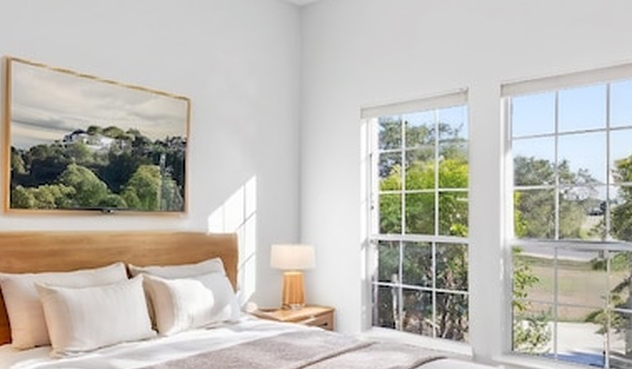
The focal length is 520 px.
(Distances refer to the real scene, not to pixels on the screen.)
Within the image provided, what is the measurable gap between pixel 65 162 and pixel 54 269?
631mm

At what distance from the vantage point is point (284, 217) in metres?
4.48

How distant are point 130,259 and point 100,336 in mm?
794

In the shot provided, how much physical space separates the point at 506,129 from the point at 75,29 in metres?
2.80

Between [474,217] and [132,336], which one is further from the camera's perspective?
[474,217]

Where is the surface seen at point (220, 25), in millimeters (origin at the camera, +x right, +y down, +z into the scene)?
(-728, -1204, 4045)

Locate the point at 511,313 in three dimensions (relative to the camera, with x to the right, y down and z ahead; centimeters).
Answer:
(133, 88, 347)

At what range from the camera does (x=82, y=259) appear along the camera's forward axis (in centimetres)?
309

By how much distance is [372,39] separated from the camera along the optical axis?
4.20m

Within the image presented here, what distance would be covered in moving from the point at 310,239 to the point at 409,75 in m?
1.60

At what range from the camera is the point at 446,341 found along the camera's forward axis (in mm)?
3748

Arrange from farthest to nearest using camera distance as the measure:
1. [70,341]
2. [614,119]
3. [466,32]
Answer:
1. [466,32]
2. [614,119]
3. [70,341]

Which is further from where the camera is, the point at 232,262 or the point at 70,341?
the point at 232,262

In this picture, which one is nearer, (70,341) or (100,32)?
(70,341)

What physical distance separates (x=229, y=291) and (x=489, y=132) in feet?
6.65

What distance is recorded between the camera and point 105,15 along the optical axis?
3.33 meters

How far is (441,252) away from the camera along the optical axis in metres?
3.85

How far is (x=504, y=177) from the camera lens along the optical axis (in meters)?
3.48

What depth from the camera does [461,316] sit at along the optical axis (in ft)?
12.2

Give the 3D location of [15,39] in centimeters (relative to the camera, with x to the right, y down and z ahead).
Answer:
(-166, -80, 293)

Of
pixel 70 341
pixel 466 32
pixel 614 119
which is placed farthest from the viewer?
pixel 466 32

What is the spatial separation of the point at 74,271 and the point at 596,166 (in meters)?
3.21

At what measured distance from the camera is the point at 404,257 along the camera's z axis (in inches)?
160
